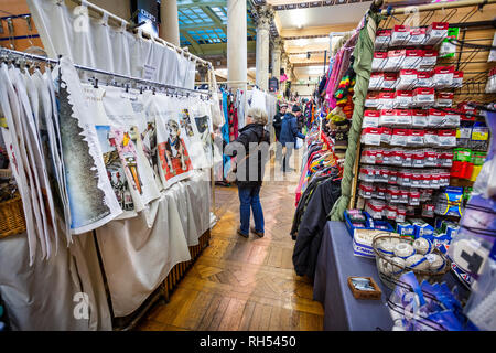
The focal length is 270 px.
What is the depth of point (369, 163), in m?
1.497
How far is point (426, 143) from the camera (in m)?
1.359
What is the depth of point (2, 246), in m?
0.995
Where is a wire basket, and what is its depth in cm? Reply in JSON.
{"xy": [398, 270], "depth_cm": 103.9}
